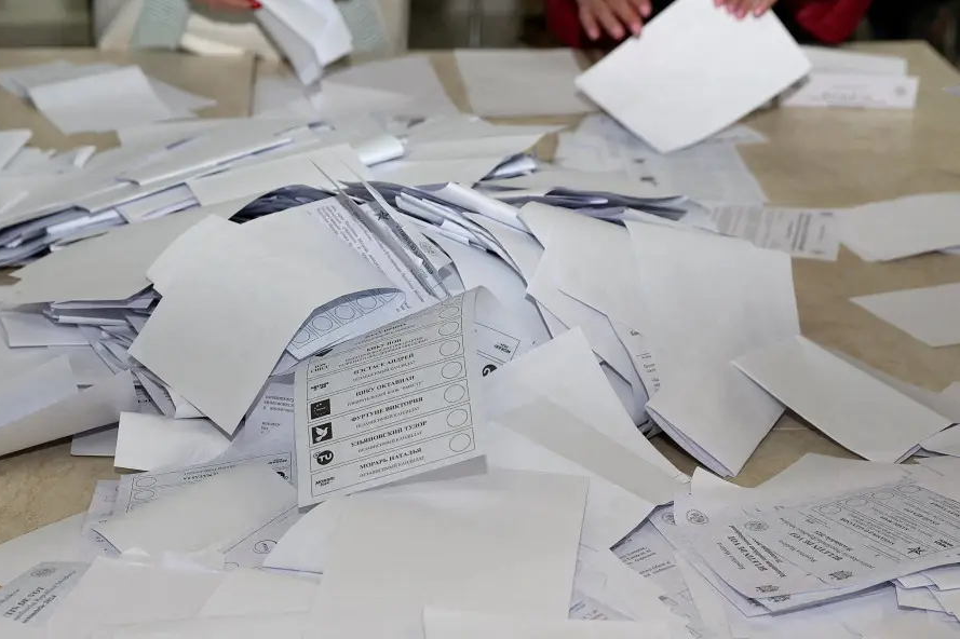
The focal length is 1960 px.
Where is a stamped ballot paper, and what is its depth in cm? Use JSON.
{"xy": [389, 404], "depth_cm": 167.4}
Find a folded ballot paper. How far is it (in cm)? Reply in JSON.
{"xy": [299, 13], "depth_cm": 245.5}
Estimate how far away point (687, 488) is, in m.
1.67
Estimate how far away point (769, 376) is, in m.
1.80
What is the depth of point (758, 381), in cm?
178.5
